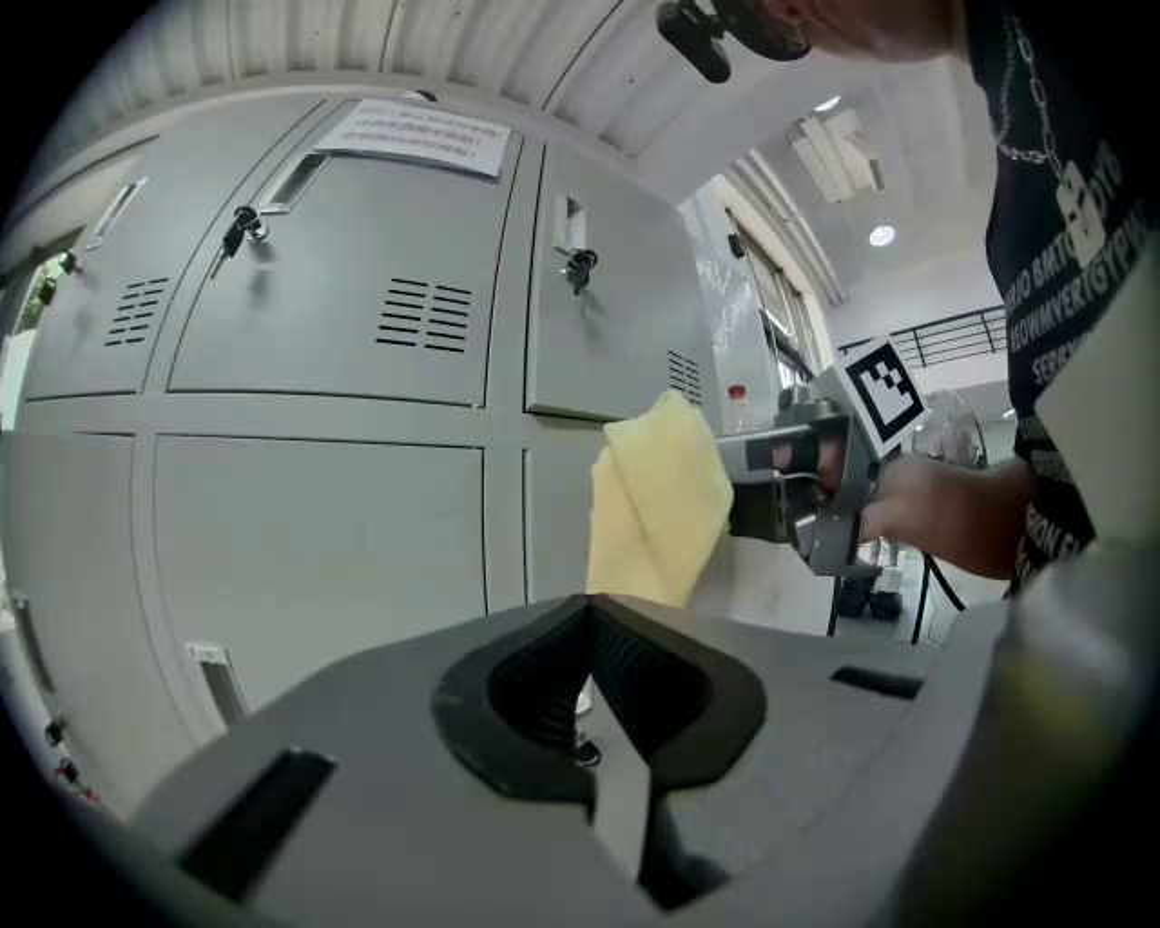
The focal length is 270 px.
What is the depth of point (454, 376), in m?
0.191
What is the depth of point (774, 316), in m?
2.944
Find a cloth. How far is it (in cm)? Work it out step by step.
Pixel: (655, 501)
Edges: (592, 485), (730, 508)
Size in pixels = √((730 - 592)² + (508 - 485)²) = 140 px
True size ≈ 8.6 cm
Depth = focal length · true size / size in pixels = 270 · 8.6 / 140 = 16.6 cm
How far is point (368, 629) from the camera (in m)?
0.141
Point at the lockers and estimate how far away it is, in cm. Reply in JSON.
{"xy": [345, 345], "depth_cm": 15.0}
